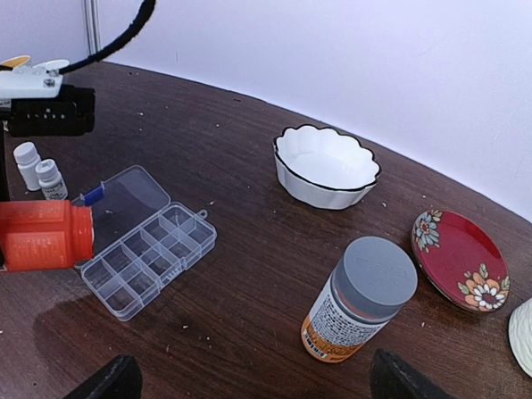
**For someone looking through this camera's viewfinder, is the red plate seen at (461, 261) on their right or left?**
Right

**Trimming one side off the image so that the red plate seen at (461, 261) stays in, which side goes, the right or left?**
Left

